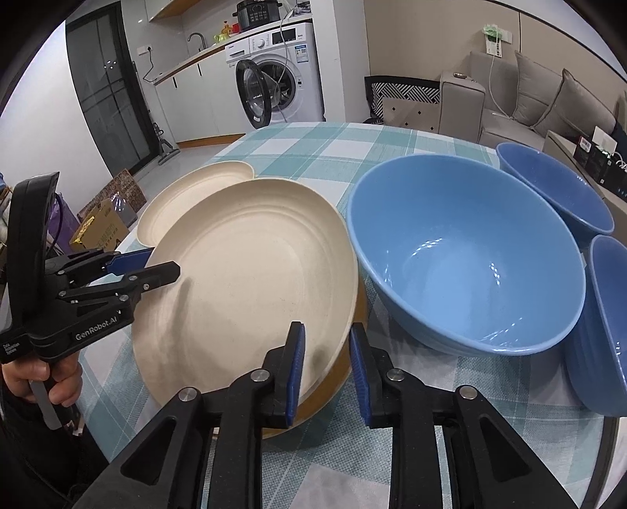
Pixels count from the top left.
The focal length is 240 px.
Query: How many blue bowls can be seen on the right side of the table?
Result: Three blue bowls
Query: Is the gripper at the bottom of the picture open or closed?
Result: The gripper is open, with a gap between its two jaws.
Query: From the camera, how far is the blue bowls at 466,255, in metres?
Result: 0.186 m
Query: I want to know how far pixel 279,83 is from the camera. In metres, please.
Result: 1.067 m
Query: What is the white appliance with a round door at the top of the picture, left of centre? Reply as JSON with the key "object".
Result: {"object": "washing machine"}
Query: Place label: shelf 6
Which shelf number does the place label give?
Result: The label gives shelf 6.
